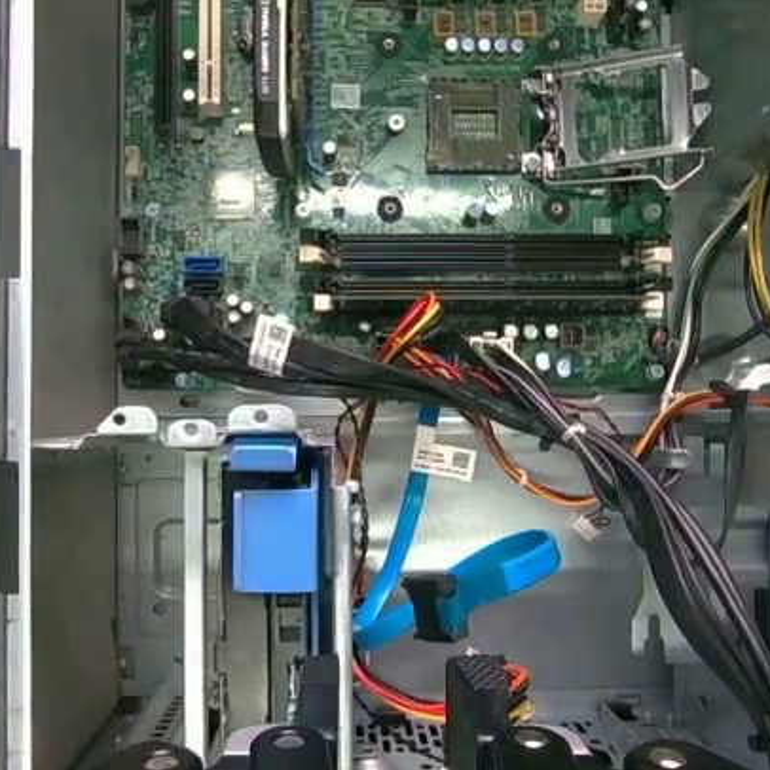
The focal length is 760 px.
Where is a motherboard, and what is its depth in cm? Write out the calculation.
Position in the image: (359, 137)
Opposite edges: (120, 164), (664, 164)
Size in the image = 664 - 120 = 544 px
True size ≈ 23.8 cm
Depth = focal length × true size / size in the image = 760 × 23.8 / 544 = 33.2 cm
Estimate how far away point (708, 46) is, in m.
0.312
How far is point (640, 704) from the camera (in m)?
0.344
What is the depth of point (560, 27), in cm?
33.8
